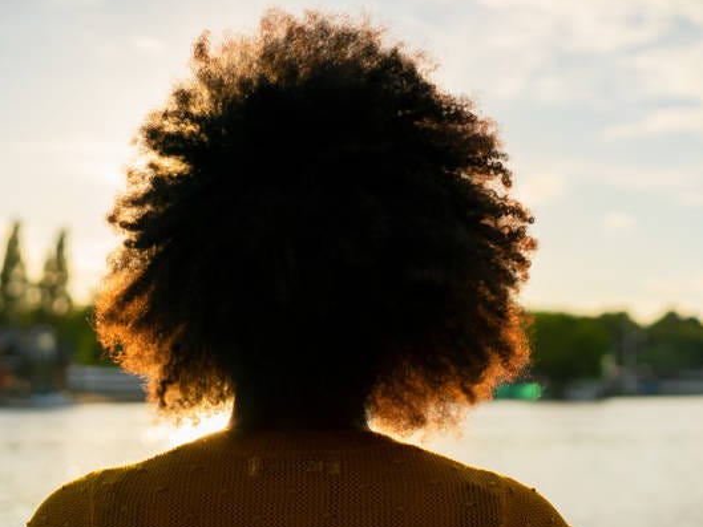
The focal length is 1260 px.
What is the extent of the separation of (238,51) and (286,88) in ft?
0.35

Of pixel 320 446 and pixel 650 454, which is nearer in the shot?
pixel 320 446

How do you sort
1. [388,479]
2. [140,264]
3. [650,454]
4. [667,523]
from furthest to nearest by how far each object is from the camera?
[650,454] → [667,523] → [140,264] → [388,479]

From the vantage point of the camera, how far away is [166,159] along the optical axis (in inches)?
55.0

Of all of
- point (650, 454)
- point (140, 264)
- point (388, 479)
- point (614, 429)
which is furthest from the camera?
point (614, 429)

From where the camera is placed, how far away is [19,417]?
7397 centimetres

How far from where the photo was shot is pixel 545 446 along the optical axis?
2242 inches

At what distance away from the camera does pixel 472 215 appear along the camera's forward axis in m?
1.36

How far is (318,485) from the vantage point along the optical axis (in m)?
1.17

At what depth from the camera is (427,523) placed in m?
1.16

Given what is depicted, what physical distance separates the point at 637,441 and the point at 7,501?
131 ft

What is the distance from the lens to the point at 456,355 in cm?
136

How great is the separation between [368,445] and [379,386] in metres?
0.19

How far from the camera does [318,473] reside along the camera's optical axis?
3.89ft

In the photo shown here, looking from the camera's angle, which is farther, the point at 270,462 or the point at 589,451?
the point at 589,451

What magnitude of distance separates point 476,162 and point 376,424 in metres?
0.32

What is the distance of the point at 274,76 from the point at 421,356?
34 cm

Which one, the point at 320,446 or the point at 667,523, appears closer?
the point at 320,446

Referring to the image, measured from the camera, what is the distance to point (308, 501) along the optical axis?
3.82ft

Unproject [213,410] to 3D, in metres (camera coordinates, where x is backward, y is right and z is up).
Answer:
(-1.53, -0.17, -0.18)

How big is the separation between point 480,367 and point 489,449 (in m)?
52.3

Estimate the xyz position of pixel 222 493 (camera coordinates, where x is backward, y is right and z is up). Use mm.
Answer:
(-1177, -120, -214)

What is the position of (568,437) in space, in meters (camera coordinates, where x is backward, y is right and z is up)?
(-67.15, 11.49, -9.24)
